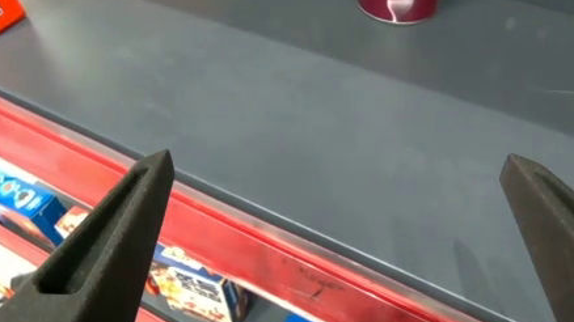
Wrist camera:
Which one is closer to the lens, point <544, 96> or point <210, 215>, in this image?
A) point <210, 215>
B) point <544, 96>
A)
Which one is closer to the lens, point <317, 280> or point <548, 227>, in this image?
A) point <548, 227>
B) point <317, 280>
A)
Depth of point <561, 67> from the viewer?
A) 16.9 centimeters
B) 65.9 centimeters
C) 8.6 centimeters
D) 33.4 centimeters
D)
